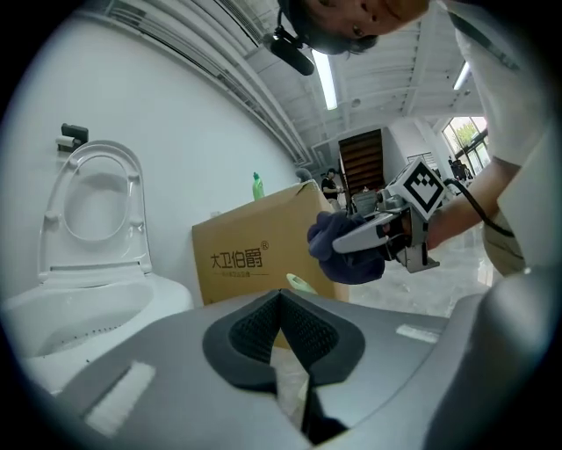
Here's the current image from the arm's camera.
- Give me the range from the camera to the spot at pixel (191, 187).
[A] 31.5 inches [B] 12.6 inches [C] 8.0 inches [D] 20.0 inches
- [A] 31.5 inches
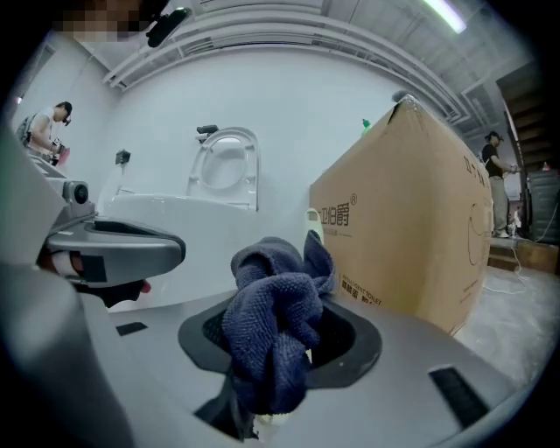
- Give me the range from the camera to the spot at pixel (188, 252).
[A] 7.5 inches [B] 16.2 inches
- [A] 7.5 inches
